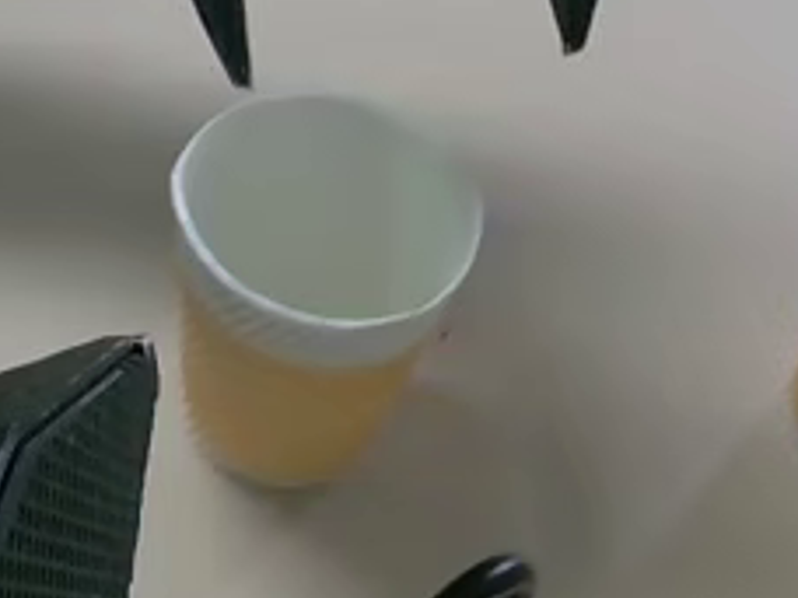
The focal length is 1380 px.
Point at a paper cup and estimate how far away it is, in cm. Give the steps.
Position in the image: (334, 232)
Edges: (327, 99), (327, 480)
Apparent size = 480 - 99 = 381 px
Actual size ≈ 10.1 cm
Distance = focal length · actual size / apparent size = 1380 · 10.1 / 381 = 36.6 cm
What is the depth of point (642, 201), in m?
0.47
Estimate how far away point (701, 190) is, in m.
0.48
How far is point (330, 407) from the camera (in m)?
0.34
